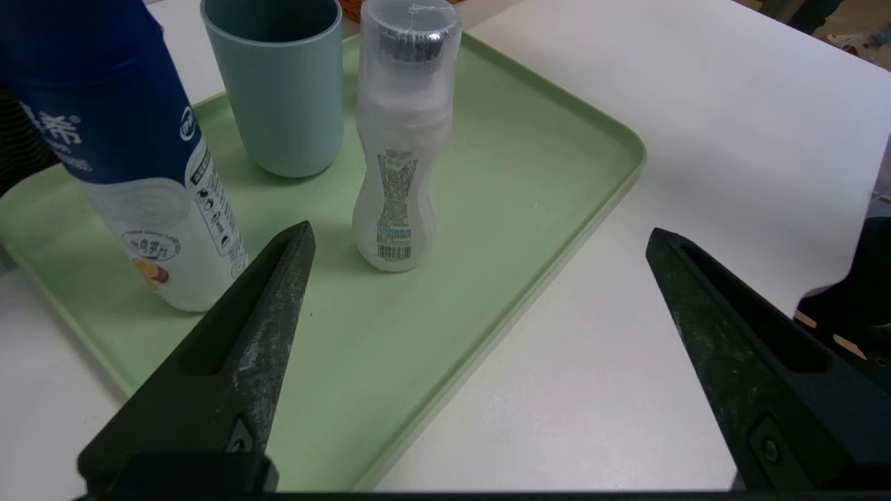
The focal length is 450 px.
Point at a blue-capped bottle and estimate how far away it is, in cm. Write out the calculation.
Location: (132, 161)
Edges: (74, 177), (186, 94)
Size in pixels = sqrt((186 - 74)**2 + (177 - 94)**2) = 139 px
Physical size ~ 4.9 cm
Depth = focal length * physical size / size in pixels = 450 * 4.9 / 139 = 15.9 cm
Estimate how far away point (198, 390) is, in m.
0.072
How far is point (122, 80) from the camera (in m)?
0.137
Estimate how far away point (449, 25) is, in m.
0.170
